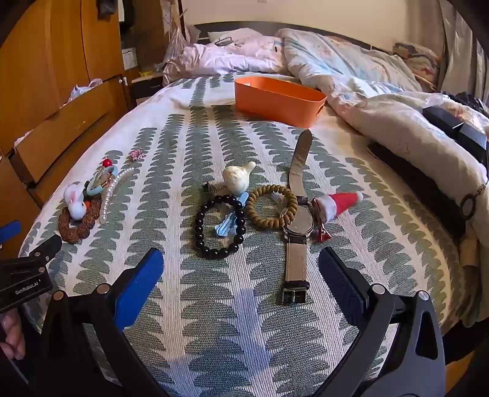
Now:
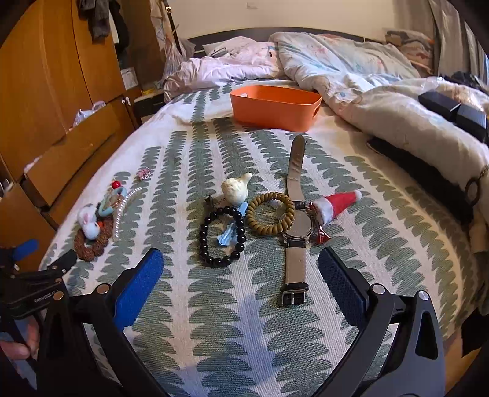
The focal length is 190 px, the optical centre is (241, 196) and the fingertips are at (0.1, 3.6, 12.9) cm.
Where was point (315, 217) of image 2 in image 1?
[317, 214]
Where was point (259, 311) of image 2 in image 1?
[257, 308]
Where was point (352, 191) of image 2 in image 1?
[354, 192]
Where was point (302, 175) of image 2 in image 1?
[304, 171]
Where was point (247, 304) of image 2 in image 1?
[244, 301]
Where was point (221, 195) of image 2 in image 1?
[221, 182]
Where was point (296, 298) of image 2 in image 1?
[297, 296]
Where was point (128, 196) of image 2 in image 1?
[119, 176]
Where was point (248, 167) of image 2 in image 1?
[249, 156]
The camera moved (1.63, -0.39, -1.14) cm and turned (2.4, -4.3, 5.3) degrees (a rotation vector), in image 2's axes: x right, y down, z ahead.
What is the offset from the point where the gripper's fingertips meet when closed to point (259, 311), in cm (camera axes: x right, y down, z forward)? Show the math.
In image 1: (257, 308)
Lens distortion: significant, but it mostly cancels in the depth
Without the rotation = (257, 308) rotated by (-2.4, 4.3, -5.3) degrees = (283, 318)
Parallax in x = 283 − 259 = 24 px
Pixels from centre = 283 − 241 = 42 px
Depth = (focal length × move right − pixels from centre × move ahead) / parallax = (190 × 1.63 − 42 × (-1.14)) / 24 = (309.7 − (-47.88)) / 24 = 357.58 / 24 = 14.9 cm
Right of the camera ≈ 1.6 cm
Down from the camera ≈ 10.5 cm
From the fingertips = (right, down, depth) − fingertips = (1.6, 10.5, 14.9) − (0.1, 3.6, 12.9) = (1.5, 6.9, 2.0) cm
Is that point where the fingertips would close? no
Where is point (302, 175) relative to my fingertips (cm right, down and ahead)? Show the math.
In image 1: (304, 171)
Lens distortion: small
Without the rotation = (304, 171) rotated by (-2.4, 4.3, -5.3) degrees = (318, 172)
Parallax in x = 318 − 302 = 16 px
Pixels from centre = 318 − 241 = 77 px
Depth = (focal length × move right − pixels from centre × move ahead) / parallax = (190 × 1.63 − 77 × (-1.14)) / 16 = (309.7 − (-87.78)) / 16 = 397.48 / 16 = 24.8 cm
Right of the camera ≈ 8.3 cm
Down from the camera ≈ -2.8 cm
From the fingertips = (right, down, depth) − fingertips = (8.3, -2.8, 24.8) − (0.1, 3.6, 12.9) = (8.2, -6.4, 11.9) cm
Is that point where the fingertips would close? no
